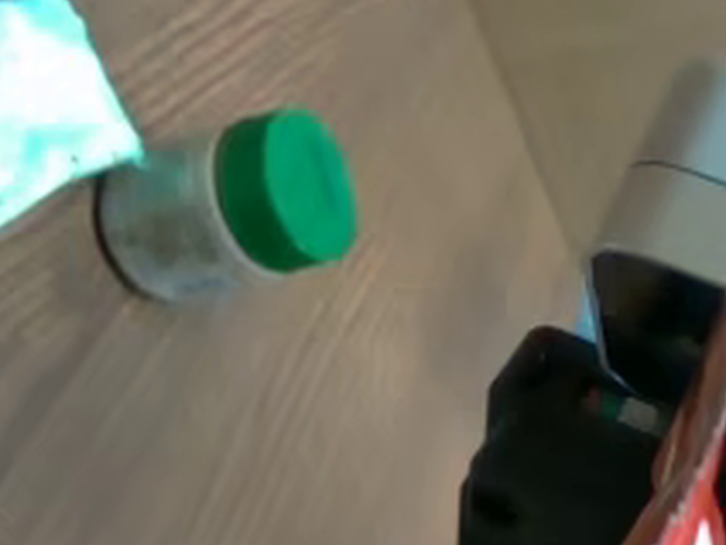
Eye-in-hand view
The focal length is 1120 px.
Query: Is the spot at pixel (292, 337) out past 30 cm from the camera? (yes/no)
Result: Yes
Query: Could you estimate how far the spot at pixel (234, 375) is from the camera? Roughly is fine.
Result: Maybe 55 cm.
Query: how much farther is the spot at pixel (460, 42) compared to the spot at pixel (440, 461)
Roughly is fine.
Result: 17 cm more distance.
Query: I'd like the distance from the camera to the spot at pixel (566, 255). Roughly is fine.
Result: About 99 cm from the camera.
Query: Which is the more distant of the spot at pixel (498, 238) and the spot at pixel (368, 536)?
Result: The spot at pixel (498, 238) is the more distant one.
